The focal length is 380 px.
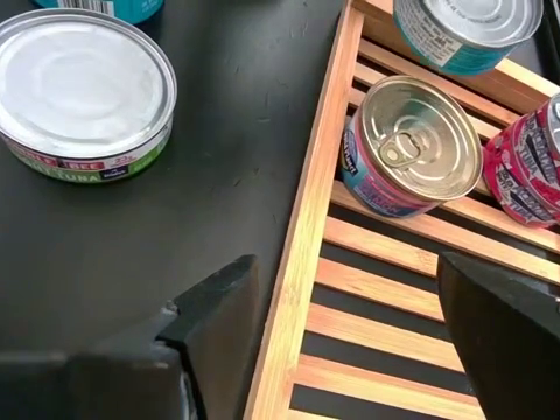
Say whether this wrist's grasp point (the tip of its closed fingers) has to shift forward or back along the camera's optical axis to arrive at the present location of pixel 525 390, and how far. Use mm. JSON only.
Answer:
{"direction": "back", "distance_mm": 43}

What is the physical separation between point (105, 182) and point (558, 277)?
0.327m

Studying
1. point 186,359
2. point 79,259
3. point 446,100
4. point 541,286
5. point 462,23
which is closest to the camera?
point 186,359

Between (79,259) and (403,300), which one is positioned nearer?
(79,259)

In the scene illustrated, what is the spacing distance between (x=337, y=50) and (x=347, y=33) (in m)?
0.022

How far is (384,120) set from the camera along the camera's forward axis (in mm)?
227

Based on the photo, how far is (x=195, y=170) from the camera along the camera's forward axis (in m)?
0.229

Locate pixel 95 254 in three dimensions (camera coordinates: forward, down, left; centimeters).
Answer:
(19.6, 2.3, 9.3)

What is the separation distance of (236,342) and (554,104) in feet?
0.931

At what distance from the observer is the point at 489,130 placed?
12.47 inches

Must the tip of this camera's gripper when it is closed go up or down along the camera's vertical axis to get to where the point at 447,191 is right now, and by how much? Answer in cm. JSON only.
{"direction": "up", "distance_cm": 2.9}

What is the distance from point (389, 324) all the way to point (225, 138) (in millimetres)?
155

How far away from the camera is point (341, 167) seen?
0.834 ft

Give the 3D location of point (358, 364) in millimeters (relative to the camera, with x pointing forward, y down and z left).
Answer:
(215, 89, -45)

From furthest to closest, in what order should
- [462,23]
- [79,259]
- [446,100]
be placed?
[446,100] > [462,23] > [79,259]

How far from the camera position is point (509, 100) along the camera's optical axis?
0.332 meters

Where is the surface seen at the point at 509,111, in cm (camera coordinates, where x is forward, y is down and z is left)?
(33.7, -9.1, -21.2)

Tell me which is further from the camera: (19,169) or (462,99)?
(462,99)

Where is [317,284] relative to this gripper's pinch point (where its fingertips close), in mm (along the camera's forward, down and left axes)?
(116, 26, -6)

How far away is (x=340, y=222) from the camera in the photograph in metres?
0.240

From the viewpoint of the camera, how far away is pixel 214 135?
24.2 centimetres

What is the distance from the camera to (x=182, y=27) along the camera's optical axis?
0.868 feet

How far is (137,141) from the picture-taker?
0.191 meters

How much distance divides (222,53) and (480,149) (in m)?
0.187

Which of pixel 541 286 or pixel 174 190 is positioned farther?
pixel 541 286

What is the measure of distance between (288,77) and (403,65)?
4.12 inches

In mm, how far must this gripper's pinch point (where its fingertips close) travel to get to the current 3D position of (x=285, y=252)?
109
